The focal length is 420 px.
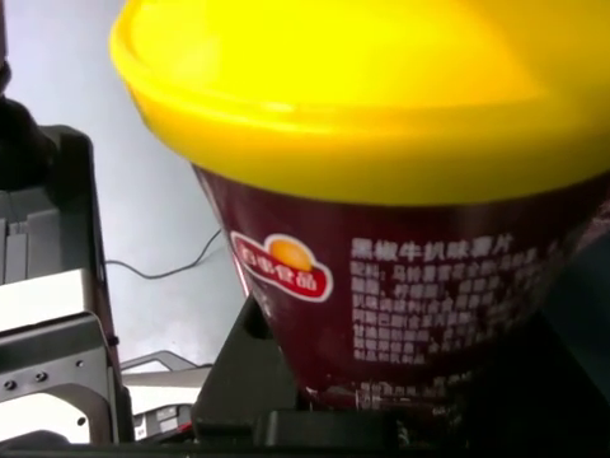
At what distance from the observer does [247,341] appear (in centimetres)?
8.8

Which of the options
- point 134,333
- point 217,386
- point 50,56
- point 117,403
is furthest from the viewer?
point 50,56

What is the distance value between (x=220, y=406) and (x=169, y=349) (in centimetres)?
128.2

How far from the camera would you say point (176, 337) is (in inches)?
50.22

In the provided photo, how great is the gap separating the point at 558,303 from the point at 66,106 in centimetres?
184.2

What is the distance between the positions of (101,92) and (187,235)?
76.4cm

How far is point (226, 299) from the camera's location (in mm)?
1315

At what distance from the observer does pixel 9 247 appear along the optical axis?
1.523 ft

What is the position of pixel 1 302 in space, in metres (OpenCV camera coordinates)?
(-0.296, 0.072, 0.434)

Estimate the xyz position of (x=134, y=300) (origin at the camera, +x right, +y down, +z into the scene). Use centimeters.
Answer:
(-52.7, 22.4, 134.1)

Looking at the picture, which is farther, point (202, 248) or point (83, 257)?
point (202, 248)

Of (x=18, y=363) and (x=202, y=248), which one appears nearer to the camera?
(x=18, y=363)

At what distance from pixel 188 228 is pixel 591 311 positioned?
4.110ft

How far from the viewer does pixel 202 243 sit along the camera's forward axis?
138.6 centimetres

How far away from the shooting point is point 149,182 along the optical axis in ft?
4.94

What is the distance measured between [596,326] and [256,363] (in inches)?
13.82

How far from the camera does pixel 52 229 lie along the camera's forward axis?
478 mm

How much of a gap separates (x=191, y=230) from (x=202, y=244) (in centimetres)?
6.8

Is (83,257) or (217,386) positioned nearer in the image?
(217,386)

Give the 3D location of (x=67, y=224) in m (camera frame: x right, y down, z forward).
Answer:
(-0.261, -0.005, 0.483)

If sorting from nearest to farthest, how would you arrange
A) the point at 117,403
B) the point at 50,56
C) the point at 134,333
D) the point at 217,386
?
the point at 217,386 < the point at 117,403 < the point at 134,333 < the point at 50,56

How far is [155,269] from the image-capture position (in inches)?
53.55

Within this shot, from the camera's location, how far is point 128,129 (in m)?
1.61
